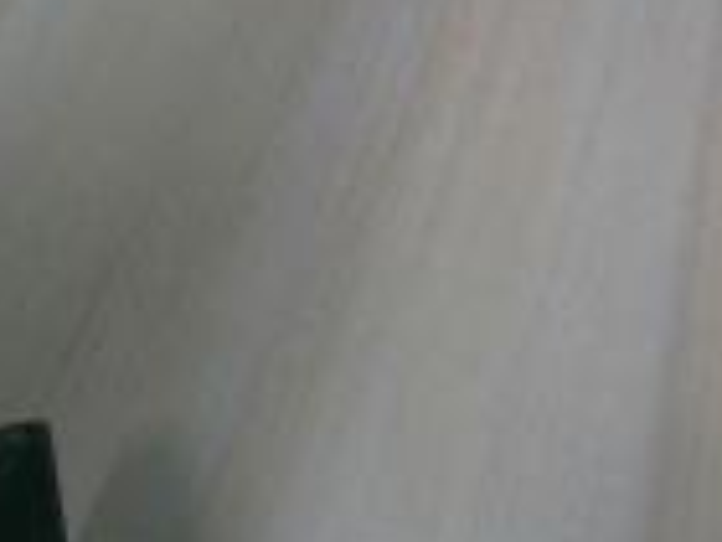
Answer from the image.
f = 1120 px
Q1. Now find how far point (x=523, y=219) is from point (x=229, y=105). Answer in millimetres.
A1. About 36 mm.

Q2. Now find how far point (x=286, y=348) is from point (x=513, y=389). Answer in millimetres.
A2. About 23 mm.

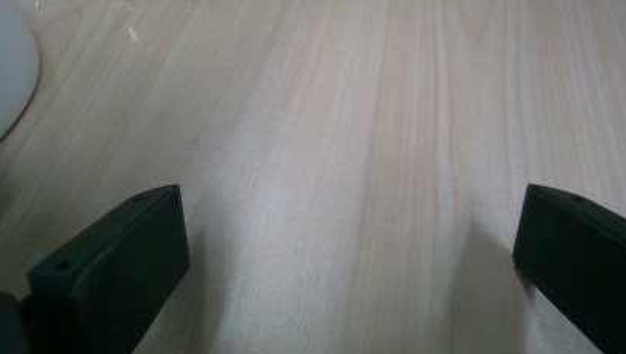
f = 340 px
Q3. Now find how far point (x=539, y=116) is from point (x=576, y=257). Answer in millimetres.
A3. About 72 mm.

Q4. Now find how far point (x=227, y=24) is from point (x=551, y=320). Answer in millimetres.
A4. About 152 mm.

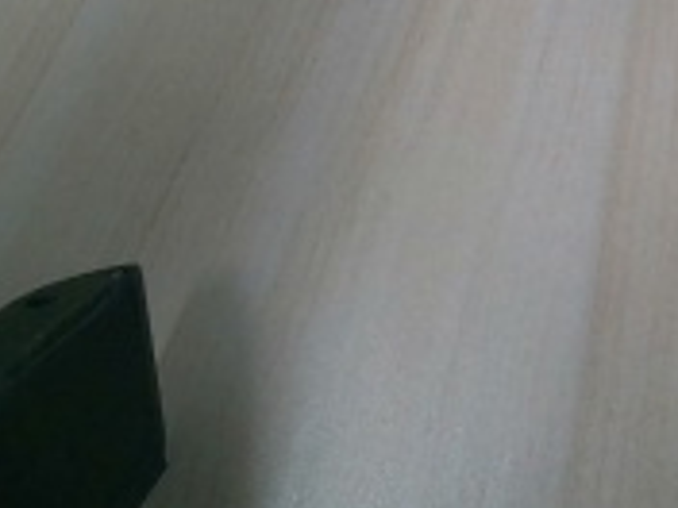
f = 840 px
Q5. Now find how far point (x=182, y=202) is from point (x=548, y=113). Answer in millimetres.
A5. About 52 mm.

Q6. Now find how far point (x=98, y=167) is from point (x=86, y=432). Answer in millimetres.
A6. About 54 mm.

